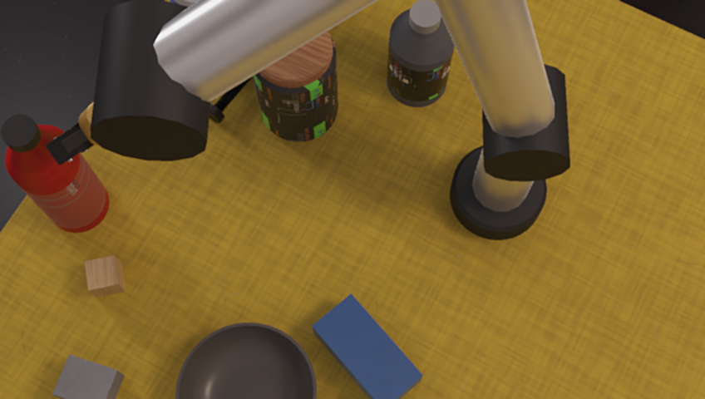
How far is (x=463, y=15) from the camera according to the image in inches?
23.50

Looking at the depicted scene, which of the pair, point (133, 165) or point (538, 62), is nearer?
point (538, 62)

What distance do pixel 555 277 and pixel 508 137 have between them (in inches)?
9.27

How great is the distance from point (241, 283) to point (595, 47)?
461 millimetres

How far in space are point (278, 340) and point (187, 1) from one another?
0.339 meters

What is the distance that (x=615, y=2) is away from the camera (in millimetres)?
1063

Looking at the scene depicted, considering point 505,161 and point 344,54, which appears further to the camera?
point 344,54

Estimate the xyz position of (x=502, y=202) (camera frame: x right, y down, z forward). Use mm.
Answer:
(144, 3, 918)

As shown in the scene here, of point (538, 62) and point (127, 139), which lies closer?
point (127, 139)

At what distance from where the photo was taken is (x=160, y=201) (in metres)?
0.985

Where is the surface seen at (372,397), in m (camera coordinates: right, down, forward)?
(0.018, 0.185, 0.890)

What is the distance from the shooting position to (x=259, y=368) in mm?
922

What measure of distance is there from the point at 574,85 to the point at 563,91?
9.43 inches

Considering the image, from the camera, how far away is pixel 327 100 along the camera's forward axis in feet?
3.084

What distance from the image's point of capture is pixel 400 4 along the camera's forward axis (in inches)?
41.85

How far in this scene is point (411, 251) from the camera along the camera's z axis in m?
0.966

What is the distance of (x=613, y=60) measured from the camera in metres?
1.039
